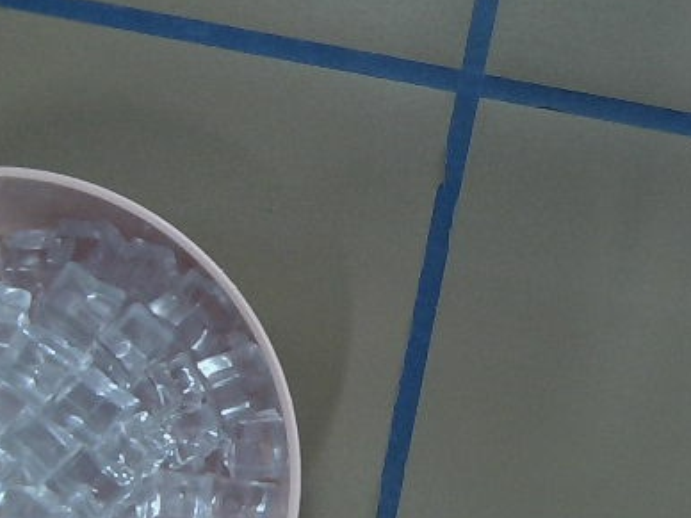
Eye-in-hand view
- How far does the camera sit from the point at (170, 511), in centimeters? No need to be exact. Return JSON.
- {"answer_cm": 32}
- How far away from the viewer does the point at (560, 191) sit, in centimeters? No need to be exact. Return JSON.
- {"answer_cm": 36}
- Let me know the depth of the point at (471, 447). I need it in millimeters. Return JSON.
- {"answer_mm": 356}
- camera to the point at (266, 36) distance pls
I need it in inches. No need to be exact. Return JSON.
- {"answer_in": 15}
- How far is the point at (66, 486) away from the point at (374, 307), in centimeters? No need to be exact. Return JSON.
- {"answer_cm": 14}
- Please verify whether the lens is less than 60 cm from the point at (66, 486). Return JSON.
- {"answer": true}
